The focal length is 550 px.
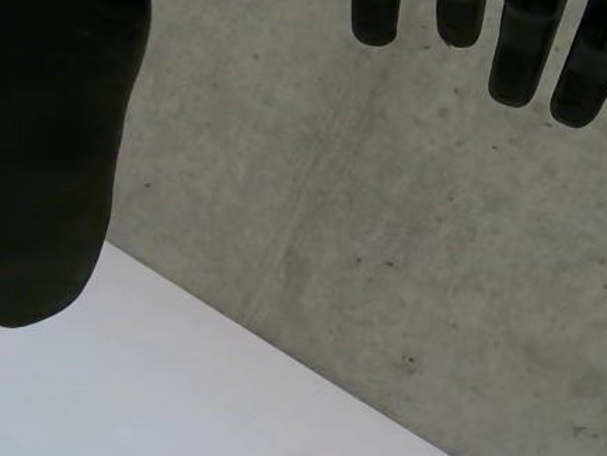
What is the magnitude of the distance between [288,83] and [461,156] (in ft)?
0.765

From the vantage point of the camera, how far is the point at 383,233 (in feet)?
2.156

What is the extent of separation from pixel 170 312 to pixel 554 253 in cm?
44.6

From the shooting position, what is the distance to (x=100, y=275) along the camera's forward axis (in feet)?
2.228

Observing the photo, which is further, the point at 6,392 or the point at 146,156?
the point at 146,156

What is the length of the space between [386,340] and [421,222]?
14.9cm

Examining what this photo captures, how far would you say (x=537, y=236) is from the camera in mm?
593

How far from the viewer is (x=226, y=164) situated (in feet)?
2.393

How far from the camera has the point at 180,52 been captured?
2.447 feet

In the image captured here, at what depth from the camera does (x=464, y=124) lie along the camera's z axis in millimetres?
617

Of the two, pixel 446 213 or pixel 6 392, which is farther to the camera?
pixel 446 213

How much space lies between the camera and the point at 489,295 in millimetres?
614

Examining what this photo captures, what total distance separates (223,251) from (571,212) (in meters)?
0.428

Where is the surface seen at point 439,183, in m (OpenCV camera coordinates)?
(0.158, -0.052, 0.630)

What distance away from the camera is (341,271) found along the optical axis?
2.225 ft

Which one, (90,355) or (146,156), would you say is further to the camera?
(146,156)

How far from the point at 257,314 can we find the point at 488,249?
0.304 meters

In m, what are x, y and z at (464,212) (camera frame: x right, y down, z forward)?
(0.185, -0.018, 0.621)

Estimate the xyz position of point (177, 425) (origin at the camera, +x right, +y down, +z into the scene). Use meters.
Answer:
(-0.106, 0.168, 0.475)

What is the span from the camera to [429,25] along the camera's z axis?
627 millimetres

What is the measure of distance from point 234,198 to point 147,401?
0.307m
